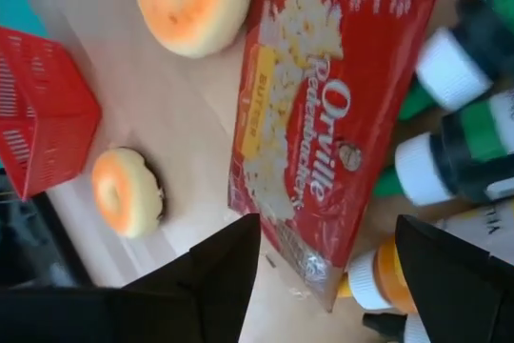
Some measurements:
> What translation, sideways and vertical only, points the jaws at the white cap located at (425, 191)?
3.9 cm right, then 0.9 cm up.
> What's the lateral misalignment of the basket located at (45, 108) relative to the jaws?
22.8 cm left.
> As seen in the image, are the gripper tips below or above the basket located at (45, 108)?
Below.
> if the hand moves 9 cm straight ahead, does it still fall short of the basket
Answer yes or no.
Yes.
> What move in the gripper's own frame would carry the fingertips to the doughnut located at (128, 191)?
15.2 cm left, then 4.5 cm down, then 13.6 cm forward.
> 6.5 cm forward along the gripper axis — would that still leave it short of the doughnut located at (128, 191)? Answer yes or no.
Yes.
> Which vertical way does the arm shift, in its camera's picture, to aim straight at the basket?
Up.
